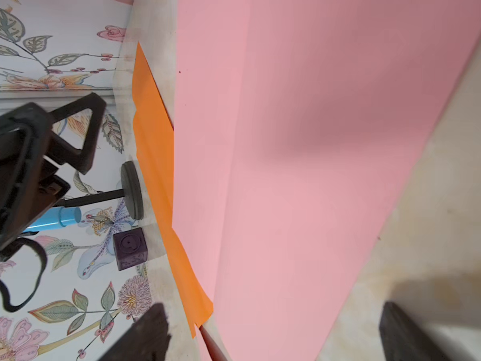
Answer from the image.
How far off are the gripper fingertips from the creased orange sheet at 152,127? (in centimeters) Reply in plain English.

The gap between the jaw tips and the creased orange sheet at 152,127 is about 30 centimeters.

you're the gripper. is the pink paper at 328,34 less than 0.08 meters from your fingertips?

nope

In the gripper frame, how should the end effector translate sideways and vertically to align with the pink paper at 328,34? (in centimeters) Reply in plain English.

The sideways and vertical offset from the gripper's axis to the pink paper at 328,34 is 2 centimeters right and 9 centimeters up.

